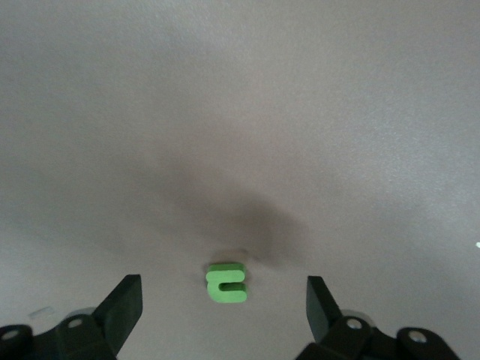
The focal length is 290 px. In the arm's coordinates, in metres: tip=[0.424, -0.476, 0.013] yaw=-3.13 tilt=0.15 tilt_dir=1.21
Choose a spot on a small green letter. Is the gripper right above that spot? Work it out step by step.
Small green letter: at (226, 288)
Where the gripper would land: (226, 279)
Offset right in the picture ≈ -0.001 m
Offset up in the picture ≈ -0.009 m
Picture right, in the arm's axes = (cos(yaw), sin(yaw)) = (cos(-3.13), sin(-3.13)) = (-1.000, -0.012)
Picture up, in the arm's axes = (-sin(yaw), cos(yaw)) = (0.012, -1.000)
Move = offset right × picture right + offset up × picture up = -0.001 × (-1.000, -0.012) + (-0.009) × (0.012, -1.000) = (0.001, 0.009) m
Target = tip + move = (0.424, -0.476) + (0.001, 0.009) = (0.425, -0.467) m
Length of the move = √(0.001² + 0.009²) = 0.009 m
Lined up (within 0.02 m)? 0.009 < 0.02, so yes
